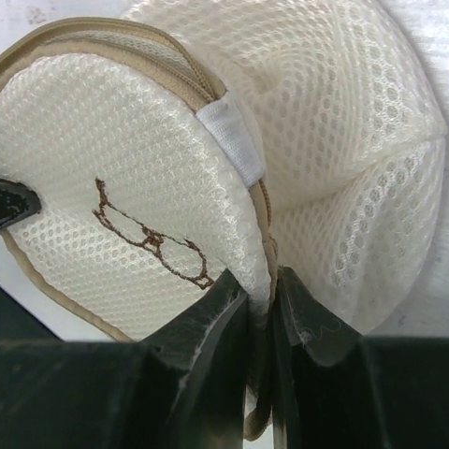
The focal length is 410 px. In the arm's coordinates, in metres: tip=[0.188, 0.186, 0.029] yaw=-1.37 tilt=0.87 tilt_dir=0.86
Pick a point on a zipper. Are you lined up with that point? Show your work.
Zipper: pixel (137, 37)
Spot straight below the gripper: (297, 256)
Error right in the picture ≈ -0.021 m
Error up in the picture ≈ 0.079 m
Picture right, in the arm's axes = (cos(yaw), sin(yaw)) = (cos(-1.37), sin(-1.37)) = (0.199, -0.980)
Picture up, in the arm's axes = (-sin(yaw), cos(yaw)) = (0.980, 0.199)
Move = error right * picture right + error up * picture up = -0.021 * (0.199, -0.980) + 0.079 * (0.980, 0.199) = (0.073, 0.036) m
New position = tip + move = (0.188, 0.186) + (0.073, 0.036) = (0.261, 0.222) m
Distance to move = sqrt(0.073^2 + 0.036^2) = 0.081 m
Lined up (within 0.02 m)? 0.081 >= 0.02, so no
